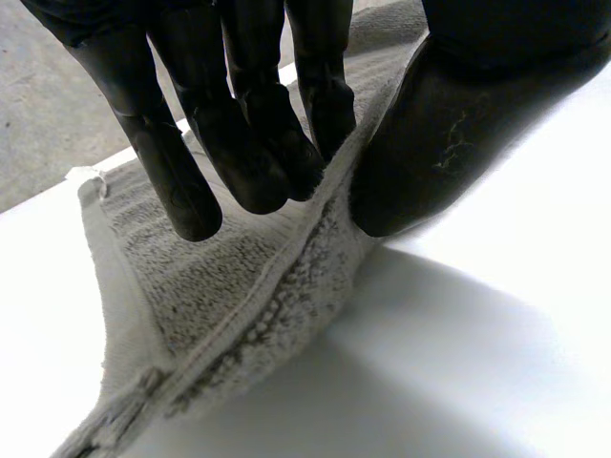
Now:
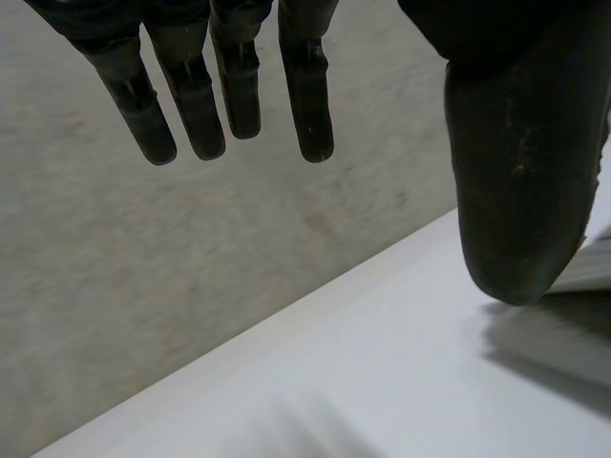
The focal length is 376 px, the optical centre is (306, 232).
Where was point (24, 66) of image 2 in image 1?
out of view
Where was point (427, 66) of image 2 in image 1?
out of view
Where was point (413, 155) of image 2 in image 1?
out of view
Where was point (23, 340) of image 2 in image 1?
out of view
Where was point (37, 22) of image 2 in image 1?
out of view
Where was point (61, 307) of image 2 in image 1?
out of view
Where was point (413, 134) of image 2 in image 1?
out of view
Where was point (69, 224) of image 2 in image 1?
out of view
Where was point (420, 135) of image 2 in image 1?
out of view
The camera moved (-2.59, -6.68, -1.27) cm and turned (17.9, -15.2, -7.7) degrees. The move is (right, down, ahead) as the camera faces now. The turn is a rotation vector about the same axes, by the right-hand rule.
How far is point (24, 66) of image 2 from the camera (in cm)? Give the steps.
Same point in image 1: out of view, so can't triangulate
Depth by eye ≈ 53.8 cm
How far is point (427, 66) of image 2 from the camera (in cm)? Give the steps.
Same point in image 1: out of view, so can't triangulate
Depth by eye ≈ 76.8 cm
